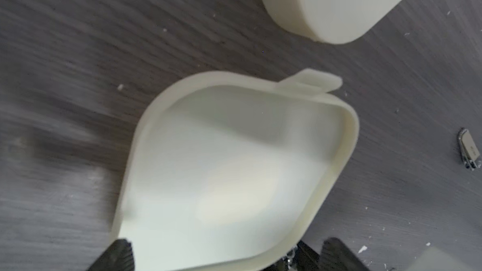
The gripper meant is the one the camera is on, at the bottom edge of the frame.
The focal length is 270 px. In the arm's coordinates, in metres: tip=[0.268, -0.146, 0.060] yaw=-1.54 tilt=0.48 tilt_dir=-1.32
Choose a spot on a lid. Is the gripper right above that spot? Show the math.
Lid: at (242, 148)
Where the gripper would land: (189, 200)
Offset right in the image ≈ 0.024 m
Offset up in the image ≈ 0.021 m
Image right, in the arm's axes = (cos(yaw), sin(yaw)) = (cos(-1.54), sin(-1.54)) = (0.031, -1.000)
Image up, in the arm's axes = (-sin(yaw), cos(yaw)) = (1.000, 0.031)
Move = offset right × image right + offset up × image up = 0.024 × (0.031, -1.000) + 0.021 × (1.000, 0.031) = (0.022, -0.023) m
New position = tip + move = (0.268, -0.146) + (0.022, -0.023) = (0.290, -0.169) m
Distance to move = √(0.022² + (-0.023)²) = 0.032 m
Lined up (within 0.02 m)? 0.032 ≥ 0.02, so no
